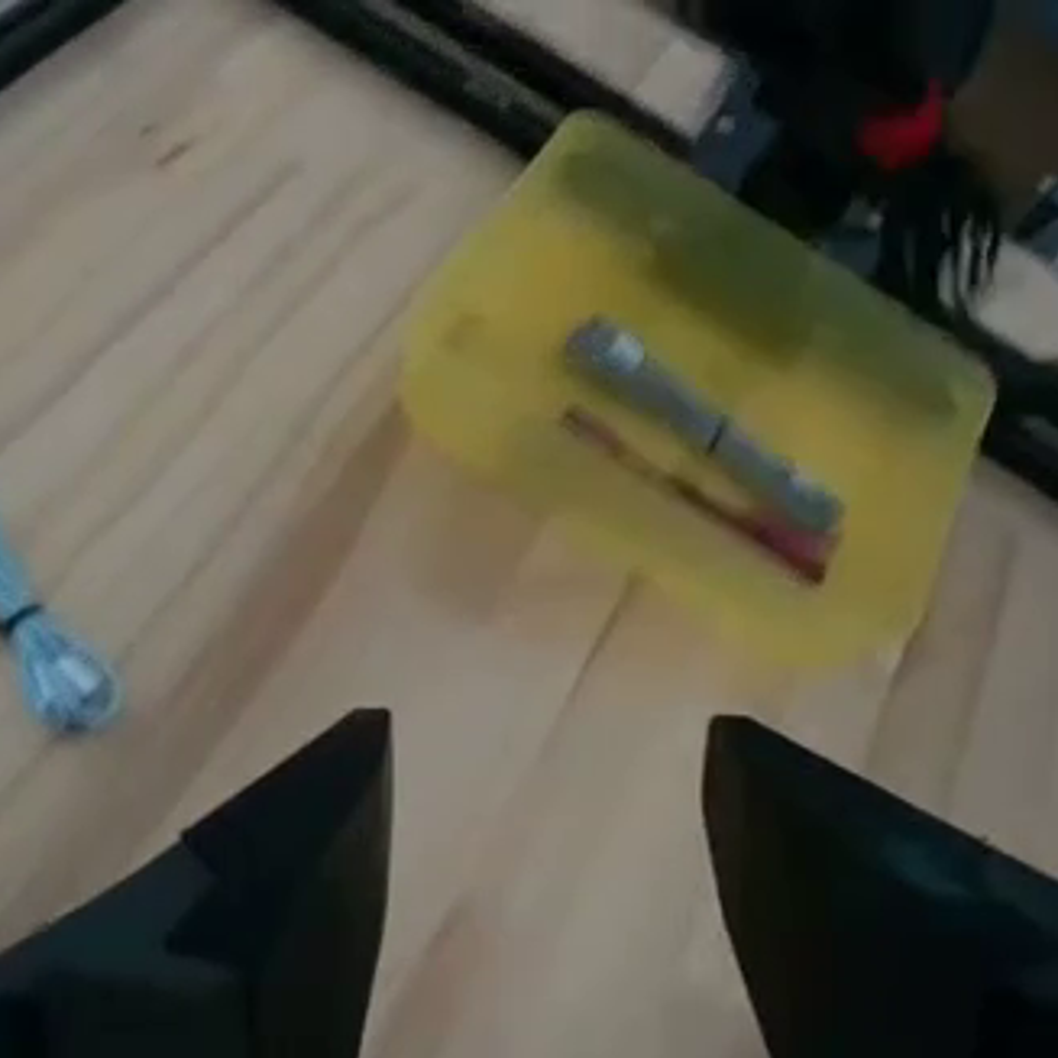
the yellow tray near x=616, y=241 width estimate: 11 in
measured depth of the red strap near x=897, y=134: 19 in
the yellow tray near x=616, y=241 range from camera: 23 in
